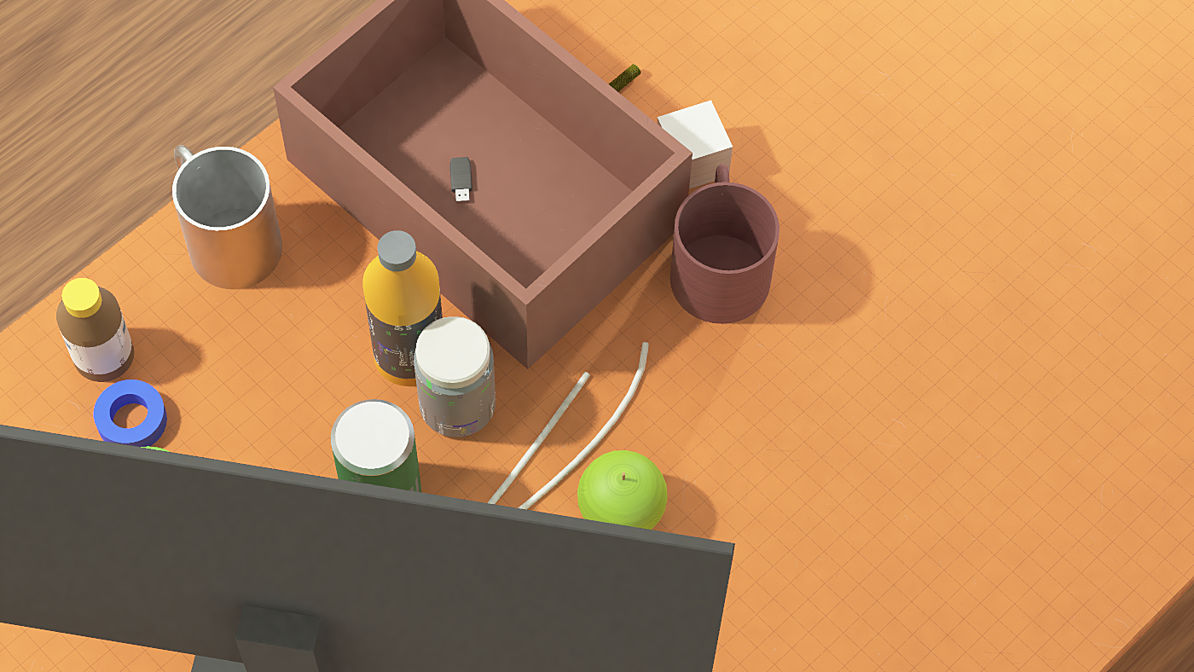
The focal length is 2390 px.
Input: Depth of the mug @ (723,243) from the viewer (meters)?
Output: 2.10
Input: What is the depth value of the spot at (429,167) (meters)?
Output: 2.13
Input: What distance separates the mug @ (723,243) from the spot at (518,309) (meters)?
Output: 0.23
Input: How far is the bottle @ (399,304) from where the picture was taken (meters)?
Output: 1.91
Input: is the spot at (717,571) more distant from the lens than the cube @ (700,139)
Output: no
Input: Estimate the distance that separates the jar @ (454,377) and the cube @ (700,139). Use meters.
Output: 0.34
